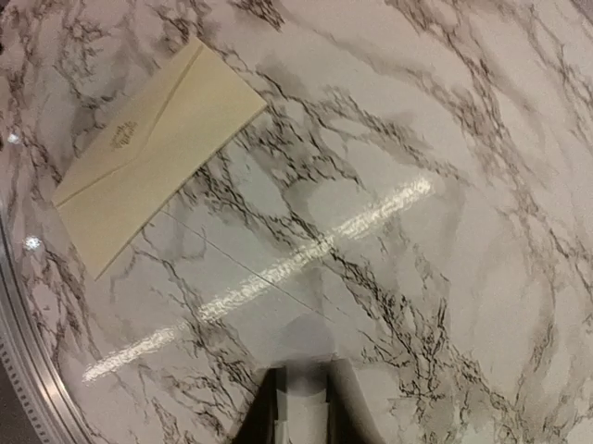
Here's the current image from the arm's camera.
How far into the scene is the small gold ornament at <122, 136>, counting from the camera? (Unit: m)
0.26 meters from the camera.
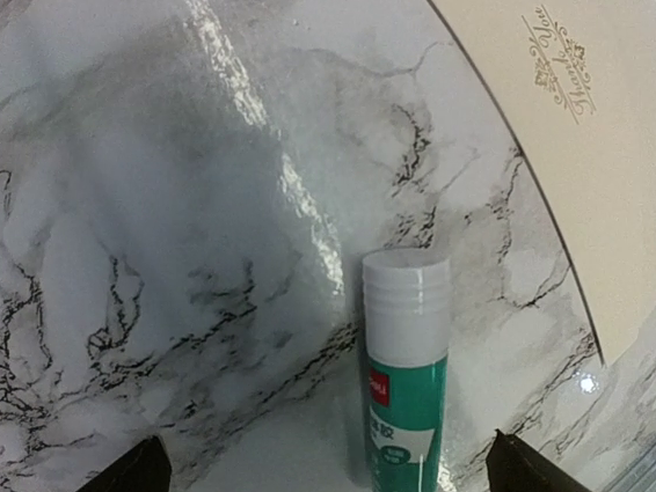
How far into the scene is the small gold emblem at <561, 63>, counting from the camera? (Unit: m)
0.09 meters from the camera.
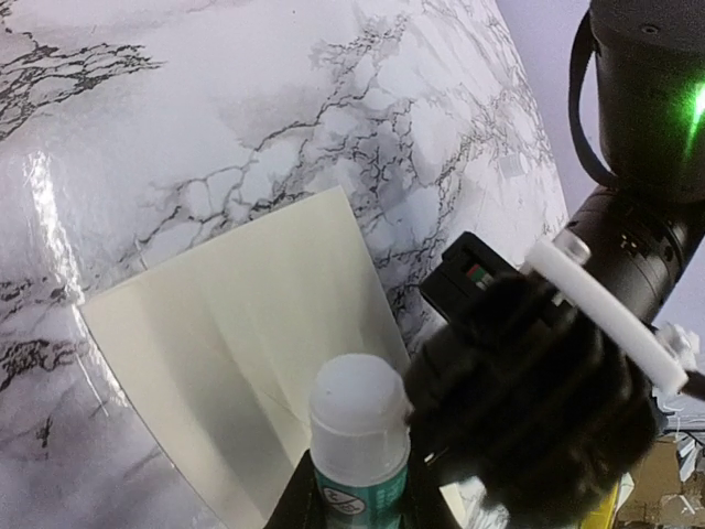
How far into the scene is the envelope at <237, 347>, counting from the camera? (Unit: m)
0.11 meters from the camera.
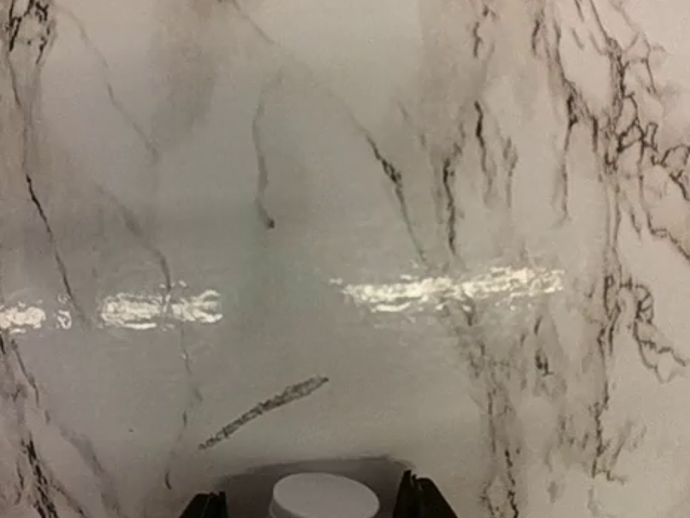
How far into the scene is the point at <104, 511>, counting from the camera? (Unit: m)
0.09 meters from the camera.
